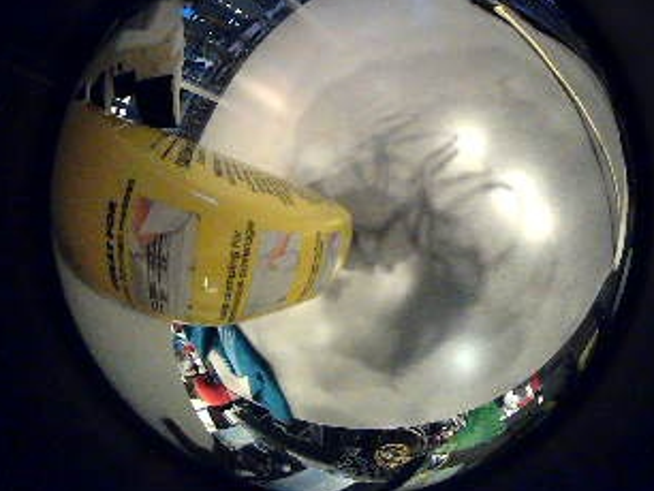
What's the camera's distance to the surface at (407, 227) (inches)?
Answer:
3.9 in.
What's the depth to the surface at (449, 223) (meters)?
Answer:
It's 0.082 m away.
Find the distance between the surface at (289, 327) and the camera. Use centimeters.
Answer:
Maybe 17.1 cm.
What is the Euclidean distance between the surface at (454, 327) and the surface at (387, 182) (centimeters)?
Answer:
Around 11.2 cm.
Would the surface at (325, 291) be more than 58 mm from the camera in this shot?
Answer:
Yep
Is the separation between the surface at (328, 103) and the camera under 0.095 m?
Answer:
Nope
